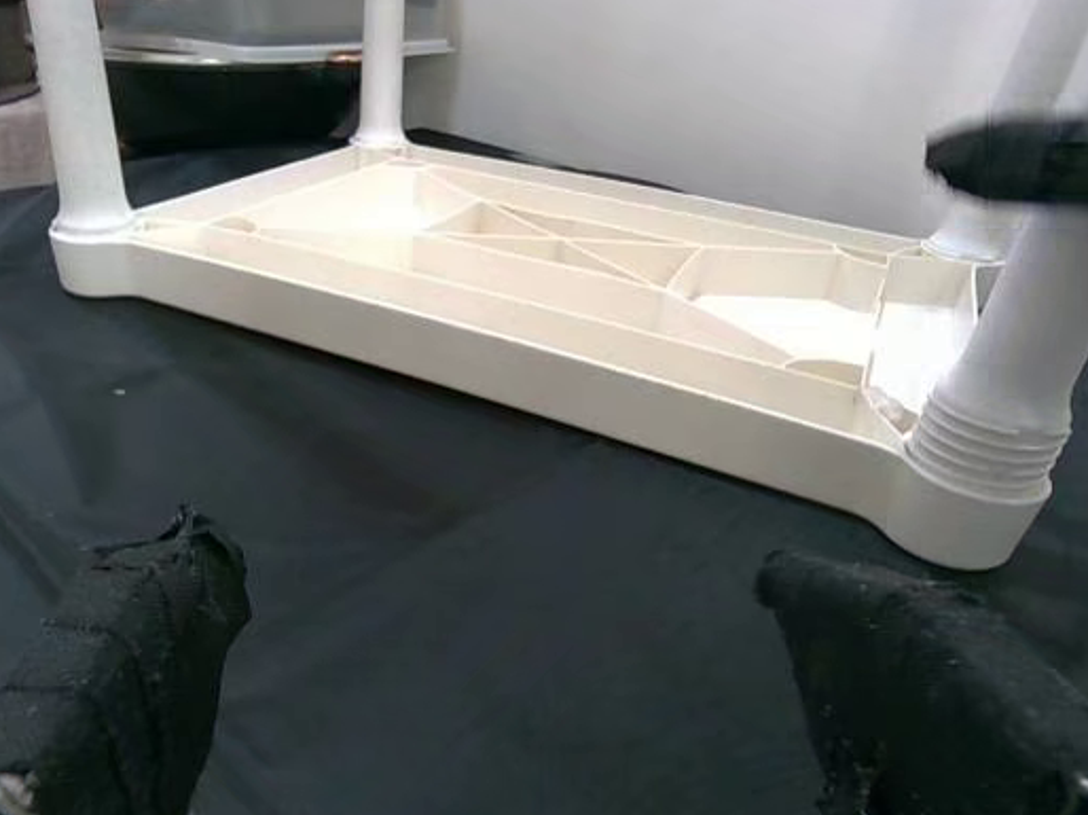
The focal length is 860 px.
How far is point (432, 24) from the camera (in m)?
0.80
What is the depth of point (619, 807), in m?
0.20
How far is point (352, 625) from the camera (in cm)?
25.2
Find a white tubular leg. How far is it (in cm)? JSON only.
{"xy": [73, 75], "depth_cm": 42.6}
